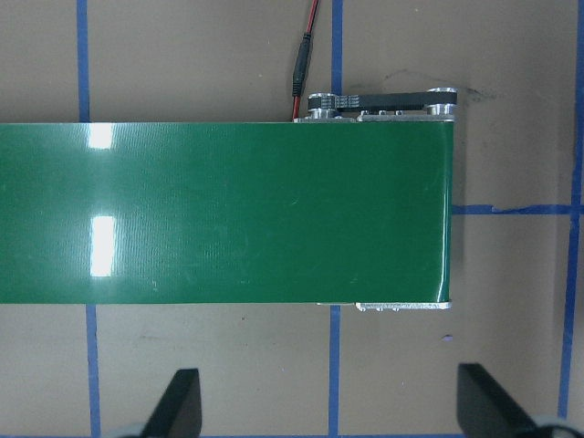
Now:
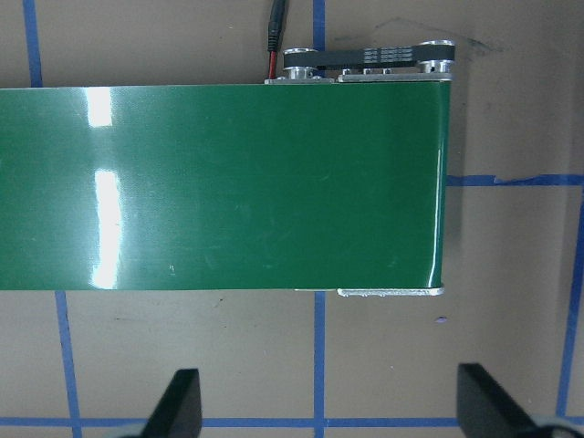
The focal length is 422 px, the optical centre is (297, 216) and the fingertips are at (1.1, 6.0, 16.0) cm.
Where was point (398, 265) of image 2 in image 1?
[410, 281]
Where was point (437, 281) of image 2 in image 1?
[445, 296]
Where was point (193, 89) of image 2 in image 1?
[225, 126]
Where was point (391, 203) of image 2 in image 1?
[403, 227]
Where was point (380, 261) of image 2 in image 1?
[395, 277]
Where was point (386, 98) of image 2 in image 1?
[399, 135]
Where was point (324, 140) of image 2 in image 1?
[344, 170]
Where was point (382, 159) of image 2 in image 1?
[395, 188]
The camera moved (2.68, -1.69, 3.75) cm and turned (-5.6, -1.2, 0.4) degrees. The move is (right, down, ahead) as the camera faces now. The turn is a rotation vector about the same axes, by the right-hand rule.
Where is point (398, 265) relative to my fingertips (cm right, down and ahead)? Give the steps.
Same point in image 1: (410, 281)
Lens distortion: small
Corrected for the turn = (410, 281) rotated by (5.6, 1.2, -0.4) degrees = (419, 239)
Parallax in y = 239 - 265 = -26 px
Pixels from centre = 239 - 216 = 23 px
Depth = (focal length × move down - pixels from centre × move ahead) / parallax = (422 × (-1.69) - 23 × 3.75) / (-26) = (-713.18 - 86.25) / (-26) = -799.43 / (-26) = 30.7 cm
Right of the camera = (x - centre x) × depth / focal length = (398 - 297) × 30.7 / 422 = 7.3 cm
Down from the camera = (y - centre y) × depth / focal length = (265 - 216) × 30.7 / 422 = 3.6 cm
From the fingertips = (right, down, depth) - fingertips = (7.3, 3.6, 30.7) - (1.1, 6.0, 16.0) = (6.2, -2.4, 14.7) cm
Between the fingers? no
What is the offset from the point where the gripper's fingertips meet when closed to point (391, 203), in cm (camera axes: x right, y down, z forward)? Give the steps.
Same point in image 1: (403, 227)
Lens distortion: small
Corrected for the turn = (403, 227) rotated by (5.6, 1.2, -0.4) degrees = (413, 185)
Parallax in x = 413 - 391 = 22 px
Pixels from centre = 413 - 297 = 116 px
Depth = (focal length × move right - pixels from centre × move ahead) / parallax = (422 × 2.68 - 116 × 3.75) / 22 = (1130.96 - 435) / 22 = 695.96 / 22 = 31.6 cm
Right of the camera = (x - centre x) × depth / focal length = (391 - 297) × 31.6 / 422 = 7.0 cm
Down from the camera = (y - centre y) × depth / focal length = (203 - 216) × 31.6 / 422 = -1.0 cm
From the fingertips = (right, down, depth) - fingertips = (7.0, -1.0, 31.6) - (1.1, 6.0, 16.0) = (5.9, -7.0, 15.6) cm
Between the fingers? no
